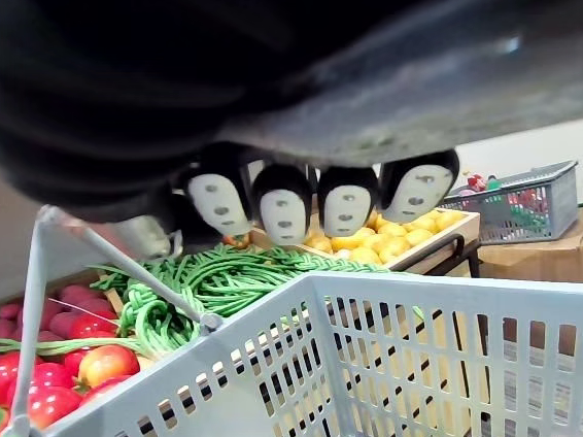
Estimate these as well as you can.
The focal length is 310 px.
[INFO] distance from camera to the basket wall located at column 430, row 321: 9.6 in
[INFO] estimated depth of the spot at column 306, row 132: 2.6 in
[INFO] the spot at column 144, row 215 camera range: 3.1 in
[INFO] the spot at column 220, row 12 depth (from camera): 1.9 in
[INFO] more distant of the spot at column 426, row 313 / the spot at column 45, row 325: The spot at column 45, row 325
